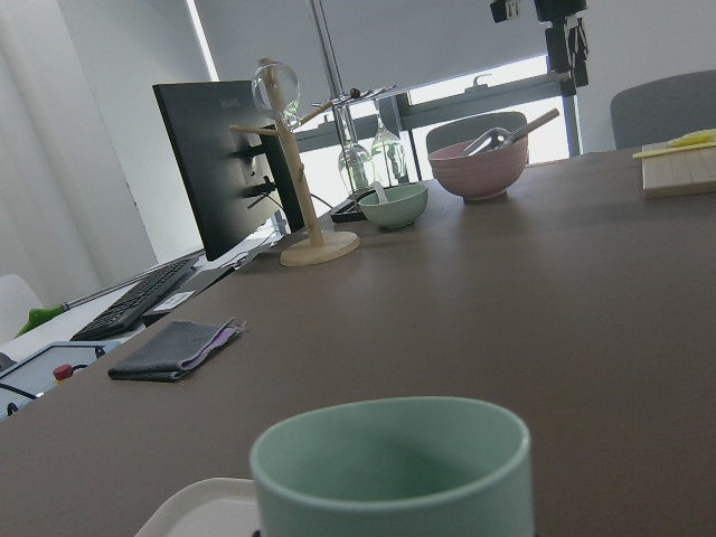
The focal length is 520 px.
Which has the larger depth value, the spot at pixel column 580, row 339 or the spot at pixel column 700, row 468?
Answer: the spot at pixel column 580, row 339
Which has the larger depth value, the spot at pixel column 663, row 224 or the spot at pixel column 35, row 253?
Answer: the spot at pixel column 35, row 253
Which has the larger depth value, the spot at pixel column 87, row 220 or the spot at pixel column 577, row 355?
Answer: the spot at pixel column 87, row 220
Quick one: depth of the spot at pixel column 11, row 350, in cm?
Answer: approximately 117.8 centimetres
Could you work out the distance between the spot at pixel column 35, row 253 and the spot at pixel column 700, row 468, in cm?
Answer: approximately 280.1 centimetres
